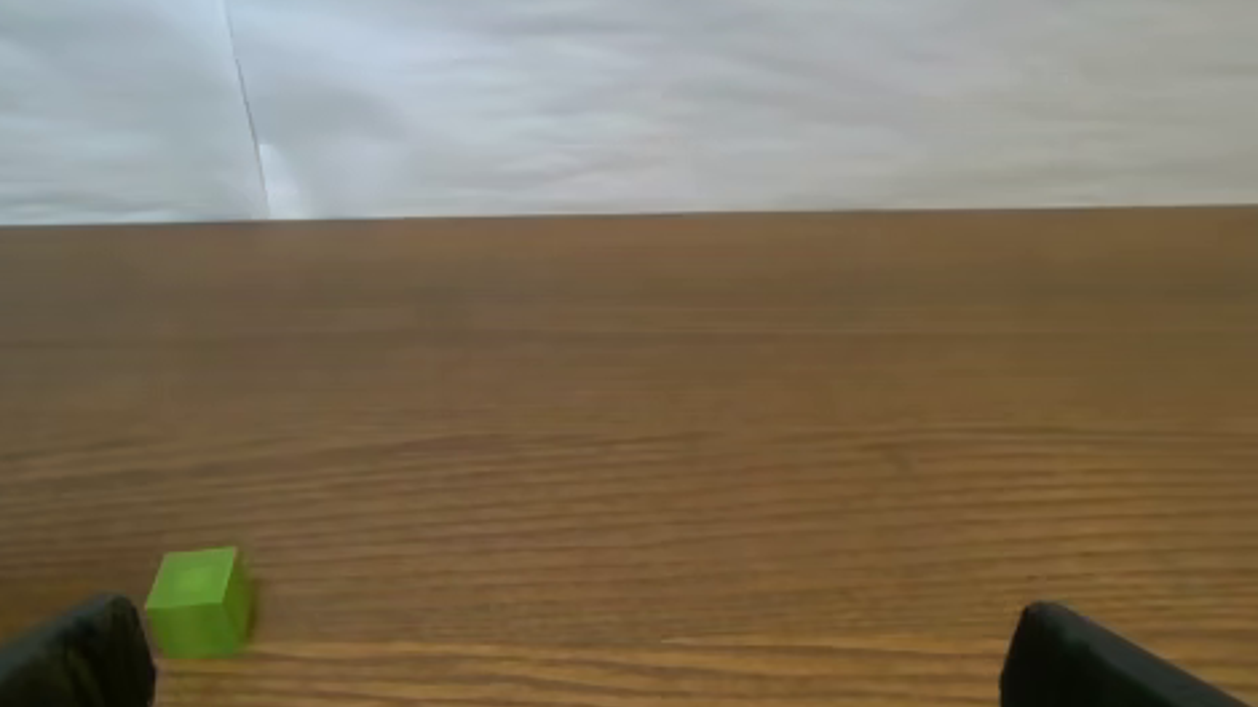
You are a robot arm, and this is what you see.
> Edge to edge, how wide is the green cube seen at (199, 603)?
36 millimeters.
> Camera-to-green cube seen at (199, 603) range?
294 millimeters.
